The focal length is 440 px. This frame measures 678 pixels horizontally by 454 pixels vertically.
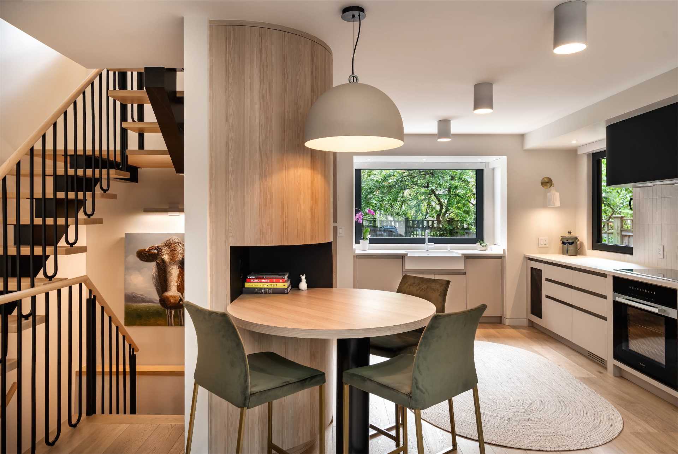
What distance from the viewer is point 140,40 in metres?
2.59

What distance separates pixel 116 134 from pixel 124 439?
110 inches

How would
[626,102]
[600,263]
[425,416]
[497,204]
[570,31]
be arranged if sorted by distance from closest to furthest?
[570,31], [425,416], [626,102], [600,263], [497,204]

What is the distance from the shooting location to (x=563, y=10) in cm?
209

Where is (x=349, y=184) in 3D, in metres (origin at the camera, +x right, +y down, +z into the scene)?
(0.13, -0.52, 5.29)

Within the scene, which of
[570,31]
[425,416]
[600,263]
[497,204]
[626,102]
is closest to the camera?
[570,31]

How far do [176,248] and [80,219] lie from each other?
1.80 m

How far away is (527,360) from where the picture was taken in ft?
13.3

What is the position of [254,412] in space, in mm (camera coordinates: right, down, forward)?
(-456, 997, 2357)

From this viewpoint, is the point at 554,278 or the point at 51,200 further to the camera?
the point at 554,278

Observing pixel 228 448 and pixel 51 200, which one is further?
pixel 51 200

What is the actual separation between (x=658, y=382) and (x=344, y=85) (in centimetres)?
303

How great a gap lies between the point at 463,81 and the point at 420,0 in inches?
53.9

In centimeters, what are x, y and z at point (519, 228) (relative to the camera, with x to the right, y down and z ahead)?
(220, 2, 534)

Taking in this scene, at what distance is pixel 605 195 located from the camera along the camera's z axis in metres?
4.81

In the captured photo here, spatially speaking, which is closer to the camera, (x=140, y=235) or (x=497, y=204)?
(x=140, y=235)

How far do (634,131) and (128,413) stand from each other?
5293mm

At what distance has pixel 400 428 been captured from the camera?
2559 millimetres

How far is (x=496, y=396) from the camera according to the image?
10.6 ft

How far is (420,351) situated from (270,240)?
105 centimetres

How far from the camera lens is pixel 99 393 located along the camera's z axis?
4.82 m

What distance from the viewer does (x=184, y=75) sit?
2312 mm

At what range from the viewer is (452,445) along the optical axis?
245 centimetres
